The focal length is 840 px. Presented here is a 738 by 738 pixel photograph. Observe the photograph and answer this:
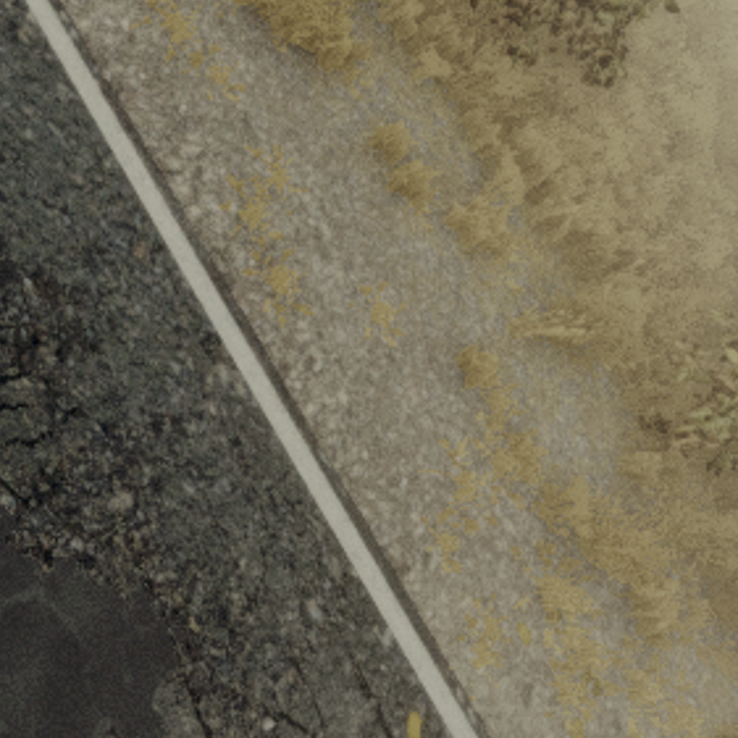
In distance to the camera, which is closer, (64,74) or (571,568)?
(64,74)

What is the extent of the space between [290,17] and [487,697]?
486 centimetres

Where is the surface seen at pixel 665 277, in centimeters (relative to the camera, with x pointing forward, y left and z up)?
(850, -265, 94)

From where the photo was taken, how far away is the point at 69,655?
4.17 metres

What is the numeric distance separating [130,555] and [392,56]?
4.83 metres

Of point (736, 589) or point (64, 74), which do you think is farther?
point (736, 589)

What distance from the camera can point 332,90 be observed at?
6.60 metres

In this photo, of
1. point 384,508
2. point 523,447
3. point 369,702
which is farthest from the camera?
point 523,447

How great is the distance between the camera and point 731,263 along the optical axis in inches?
399

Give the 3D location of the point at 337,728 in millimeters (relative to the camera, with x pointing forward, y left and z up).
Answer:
(5205, 241, -1900)

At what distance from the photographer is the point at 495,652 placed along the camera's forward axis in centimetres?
632

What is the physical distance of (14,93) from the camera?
447 centimetres

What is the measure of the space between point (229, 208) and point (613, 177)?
16.0ft

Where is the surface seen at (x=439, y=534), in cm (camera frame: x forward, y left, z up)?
(634, -41, -105)

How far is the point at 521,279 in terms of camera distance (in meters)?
7.66

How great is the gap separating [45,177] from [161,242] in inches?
32.9

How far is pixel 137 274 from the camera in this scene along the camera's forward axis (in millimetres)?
4856

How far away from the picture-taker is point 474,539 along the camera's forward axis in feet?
21.5

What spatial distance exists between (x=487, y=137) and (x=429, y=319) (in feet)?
6.47

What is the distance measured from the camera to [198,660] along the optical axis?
4657mm

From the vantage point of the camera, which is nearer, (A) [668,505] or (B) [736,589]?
(A) [668,505]

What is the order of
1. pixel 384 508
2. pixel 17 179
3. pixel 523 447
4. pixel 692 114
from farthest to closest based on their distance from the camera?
pixel 692 114
pixel 523 447
pixel 384 508
pixel 17 179

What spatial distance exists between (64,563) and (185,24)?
365 cm
